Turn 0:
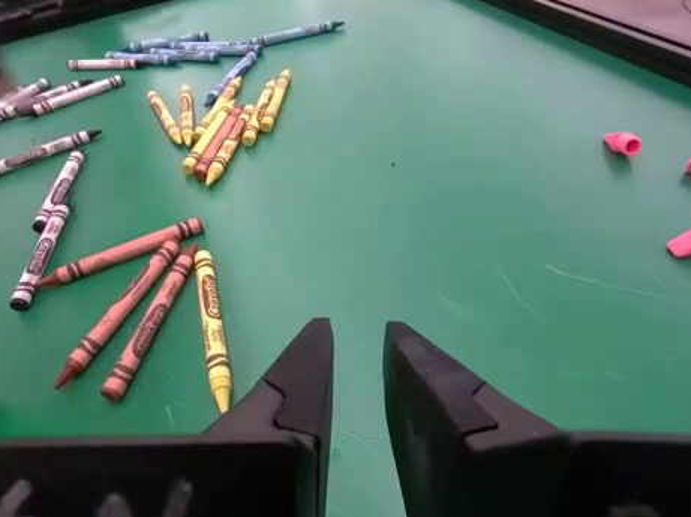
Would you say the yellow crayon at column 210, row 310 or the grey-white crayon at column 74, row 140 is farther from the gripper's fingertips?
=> the grey-white crayon
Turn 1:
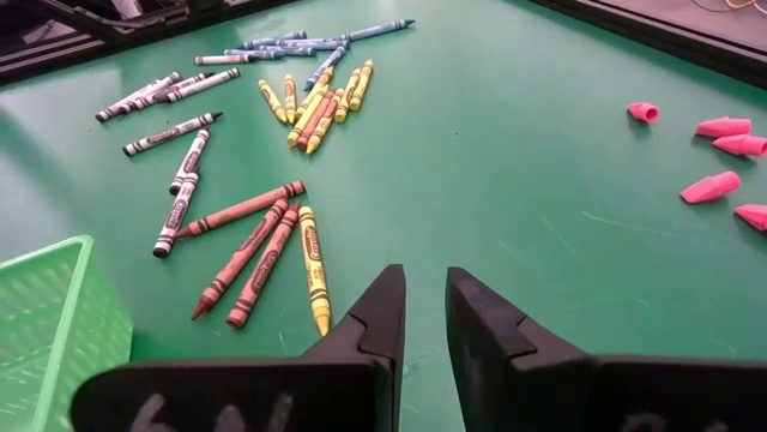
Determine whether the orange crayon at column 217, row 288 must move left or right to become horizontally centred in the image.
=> right
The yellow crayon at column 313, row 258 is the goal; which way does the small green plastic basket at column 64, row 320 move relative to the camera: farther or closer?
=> farther
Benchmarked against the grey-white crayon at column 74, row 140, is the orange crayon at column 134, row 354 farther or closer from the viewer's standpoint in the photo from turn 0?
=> closer
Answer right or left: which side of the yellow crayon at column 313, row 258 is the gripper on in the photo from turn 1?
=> right
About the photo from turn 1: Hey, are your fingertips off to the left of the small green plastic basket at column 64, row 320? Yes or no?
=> no
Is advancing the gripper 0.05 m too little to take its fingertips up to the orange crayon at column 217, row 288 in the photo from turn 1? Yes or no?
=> yes
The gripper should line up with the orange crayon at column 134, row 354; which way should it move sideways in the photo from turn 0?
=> left
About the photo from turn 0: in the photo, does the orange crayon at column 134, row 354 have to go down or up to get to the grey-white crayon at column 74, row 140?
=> up
